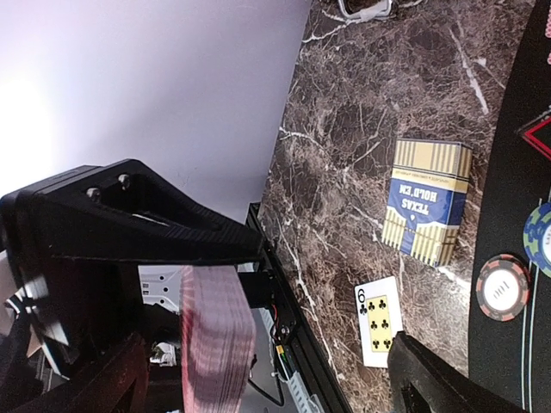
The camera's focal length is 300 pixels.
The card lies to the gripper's right.
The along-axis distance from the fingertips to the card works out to 12.7cm.
